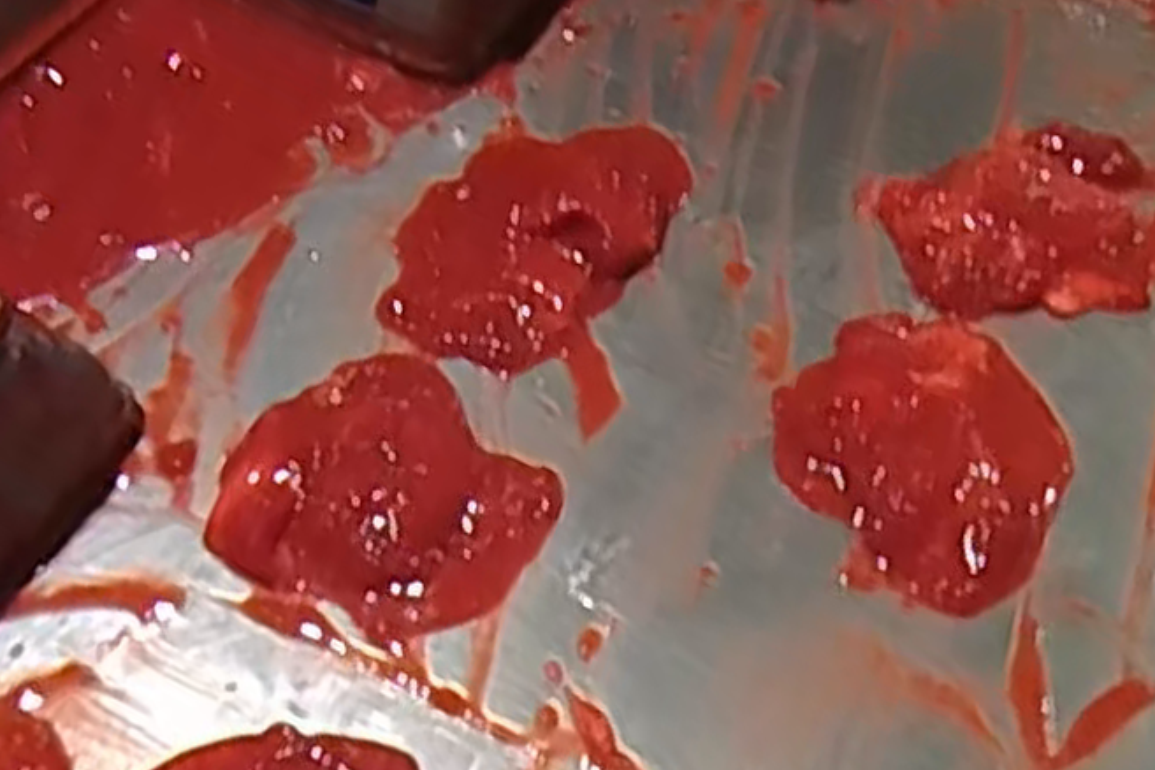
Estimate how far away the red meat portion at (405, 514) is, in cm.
60.6
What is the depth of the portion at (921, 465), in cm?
60.9
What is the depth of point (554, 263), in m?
0.691
